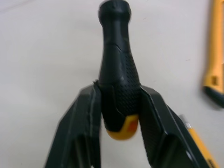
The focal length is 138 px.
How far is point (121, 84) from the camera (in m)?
0.08
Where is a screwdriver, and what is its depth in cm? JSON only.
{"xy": [117, 67], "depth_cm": 7.9}
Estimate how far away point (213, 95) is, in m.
0.14
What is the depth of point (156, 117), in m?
0.06
